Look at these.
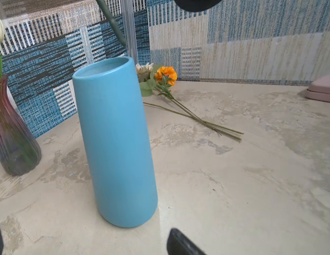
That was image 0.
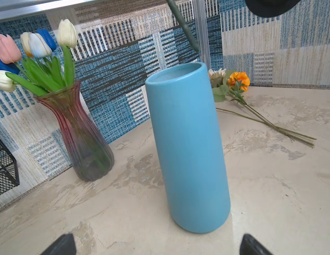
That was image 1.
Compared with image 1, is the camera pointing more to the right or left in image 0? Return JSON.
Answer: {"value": "right"}
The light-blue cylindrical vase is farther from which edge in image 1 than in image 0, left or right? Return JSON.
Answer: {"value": "left"}
